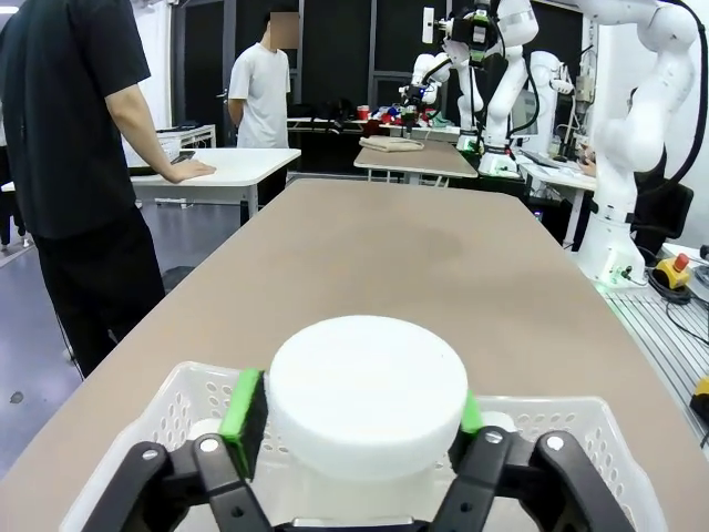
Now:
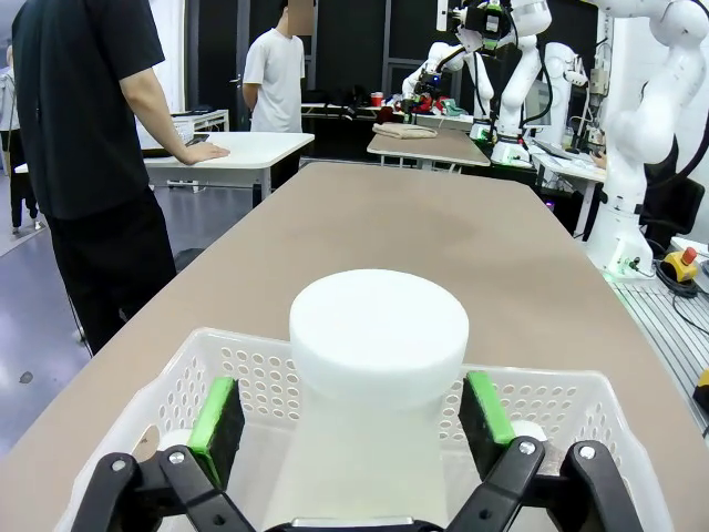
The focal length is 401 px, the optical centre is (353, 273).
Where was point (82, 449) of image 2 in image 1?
[70, 484]
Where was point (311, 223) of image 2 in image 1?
[299, 243]
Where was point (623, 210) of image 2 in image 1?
[613, 219]
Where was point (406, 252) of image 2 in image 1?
[395, 271]
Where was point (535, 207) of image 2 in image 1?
[526, 221]
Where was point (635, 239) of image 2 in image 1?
[627, 249]
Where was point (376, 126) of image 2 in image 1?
[362, 140]
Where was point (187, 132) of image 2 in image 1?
[173, 149]
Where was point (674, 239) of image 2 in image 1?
[665, 246]
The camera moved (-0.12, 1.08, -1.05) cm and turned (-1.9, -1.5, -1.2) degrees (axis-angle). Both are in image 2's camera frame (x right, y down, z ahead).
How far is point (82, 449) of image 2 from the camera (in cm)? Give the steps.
Match in image 1: (70, 484)
Lens distortion: too large to triangulate
Depth: about 23.6 cm
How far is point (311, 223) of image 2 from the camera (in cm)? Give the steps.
Match in image 1: (299, 243)
Lens distortion: small
With the camera's turn undone = (299, 243) rotated by (1.9, 1.5, 1.2) degrees = (310, 229)
Parallax in y = 229 - 223 = 6 px, too small to triangulate
Depth: about 65.6 cm
